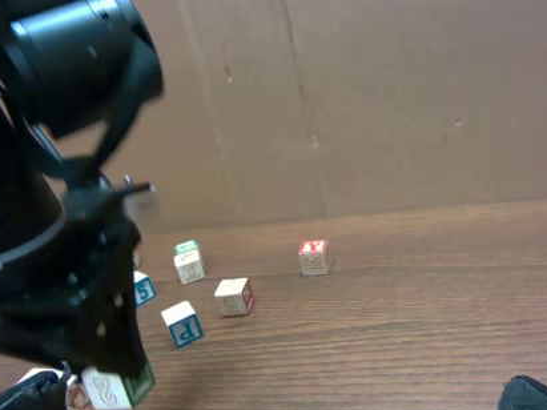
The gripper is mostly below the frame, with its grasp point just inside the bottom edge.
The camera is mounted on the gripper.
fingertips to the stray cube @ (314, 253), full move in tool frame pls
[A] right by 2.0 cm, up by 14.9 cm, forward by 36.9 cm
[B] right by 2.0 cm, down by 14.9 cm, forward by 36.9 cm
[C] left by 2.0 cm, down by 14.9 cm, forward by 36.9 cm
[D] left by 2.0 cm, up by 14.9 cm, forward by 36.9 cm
[B]
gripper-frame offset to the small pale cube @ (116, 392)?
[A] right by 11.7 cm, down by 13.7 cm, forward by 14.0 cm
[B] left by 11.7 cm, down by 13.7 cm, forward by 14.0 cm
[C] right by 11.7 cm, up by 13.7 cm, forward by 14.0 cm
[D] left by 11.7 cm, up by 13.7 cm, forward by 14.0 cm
[B]
